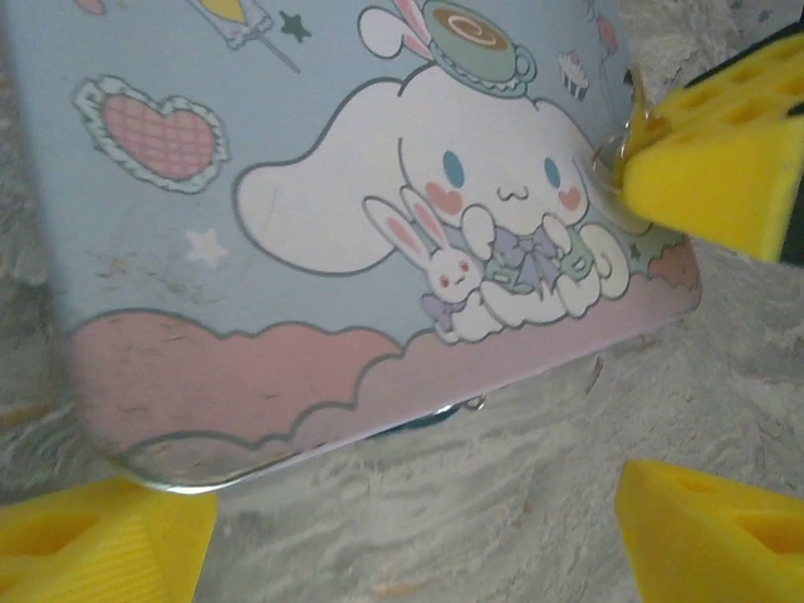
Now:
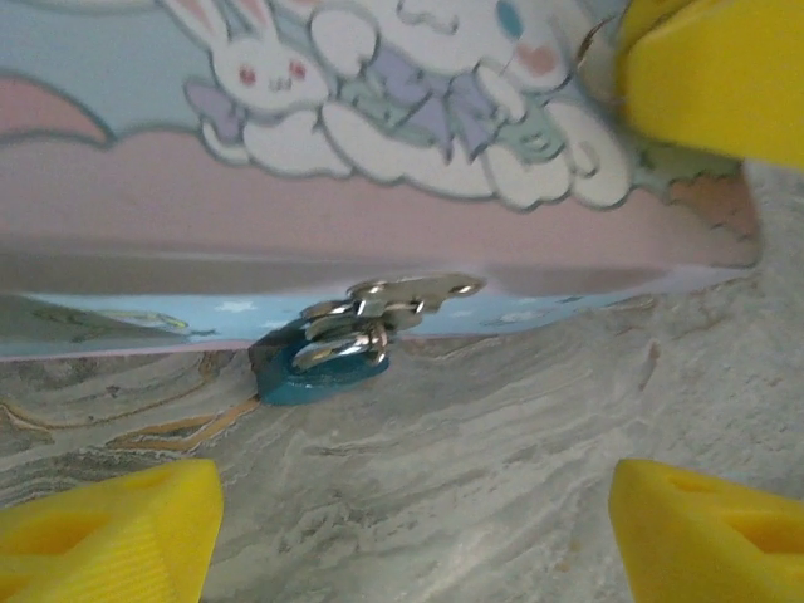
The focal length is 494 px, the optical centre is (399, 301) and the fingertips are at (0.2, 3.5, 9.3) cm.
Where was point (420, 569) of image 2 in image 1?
[412, 511]
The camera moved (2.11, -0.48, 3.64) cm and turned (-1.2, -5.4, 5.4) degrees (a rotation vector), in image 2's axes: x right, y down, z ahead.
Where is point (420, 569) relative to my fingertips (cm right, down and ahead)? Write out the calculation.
Same point in image 1: (412, 511)
Lens distortion: small
Corrected for the turn = (412, 511) rotated by (1.2, 5.4, -5.4) degrees = (478, 496)
Parallax in y = 496 - 569 = -73 px
Pixels from centre = 496 - 301 = 195 px
Depth = (focal length · move down - pixels from centre · move ahead) / parallax = (494 · (-0.48) - 195 · 3.64) / (-73) = (-237.12 - 709.8) / (-73) = -946.92 / (-73) = 13.0 cm
Right of the camera = (x - centre x) · depth / focal length = (420 - 399) · 13.0 / 494 = 0.6 cm
Down from the camera = (y - centre y) · depth / focal length = (569 - 301) · 13.0 / 494 = 7.1 cm
From the fingertips = (right, down, depth) - fingertips = (0.6, 7.1, 13.0) - (0.2, 3.5, 9.3) = (0.4, 3.6, 3.7) cm
Is that point where the fingertips would close? no
